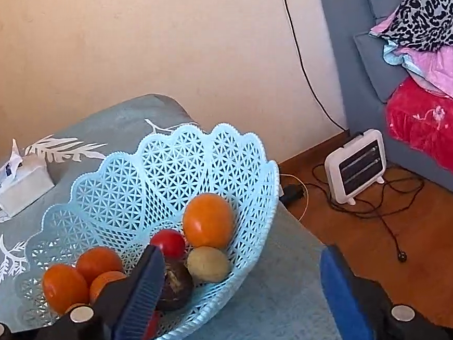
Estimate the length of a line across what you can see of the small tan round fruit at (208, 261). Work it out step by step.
Actual span ≈ 2.2 cm
Opposite edges: (205, 281), (211, 248)
Apparent span = √((211 − 205)² + (281 − 248)²) = 34 px
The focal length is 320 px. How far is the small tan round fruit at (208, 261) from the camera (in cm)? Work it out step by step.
Distance = focal length × actual span / apparent span = 320 × 2.2 / 34 = 20.7 cm
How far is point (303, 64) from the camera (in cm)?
142.3
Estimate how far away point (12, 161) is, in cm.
43.6
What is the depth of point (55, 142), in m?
0.566
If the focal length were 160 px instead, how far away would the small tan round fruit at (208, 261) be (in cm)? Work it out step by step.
Distance = focal length × actual span / apparent span = 160 × 2.2 / 34 = 10.4 cm
